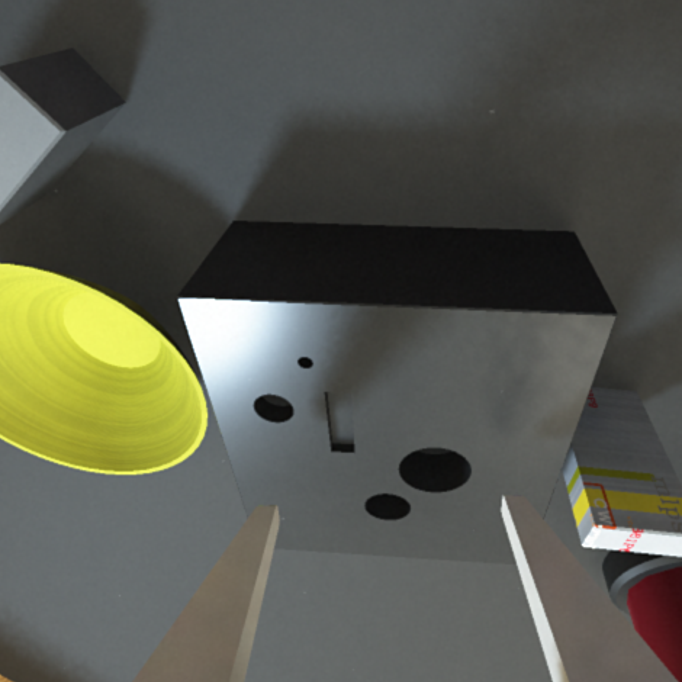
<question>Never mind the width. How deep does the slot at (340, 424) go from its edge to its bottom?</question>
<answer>~0.4 centimetres</answer>
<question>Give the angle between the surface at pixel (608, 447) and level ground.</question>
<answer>~90 degrees</answer>
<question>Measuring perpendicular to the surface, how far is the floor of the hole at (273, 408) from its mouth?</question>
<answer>~0.8 centimetres</answer>
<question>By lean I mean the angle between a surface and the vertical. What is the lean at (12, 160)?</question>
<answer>~90 degrees</answer>
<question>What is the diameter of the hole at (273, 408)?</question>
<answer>~1.4 centimetres</answer>
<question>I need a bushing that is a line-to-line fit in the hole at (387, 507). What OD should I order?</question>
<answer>~1.9 centimetres</answer>
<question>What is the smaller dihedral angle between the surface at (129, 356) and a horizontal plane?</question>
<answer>~0 degrees</answer>
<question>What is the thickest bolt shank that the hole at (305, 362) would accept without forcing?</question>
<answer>~0.5 centimetres</answer>
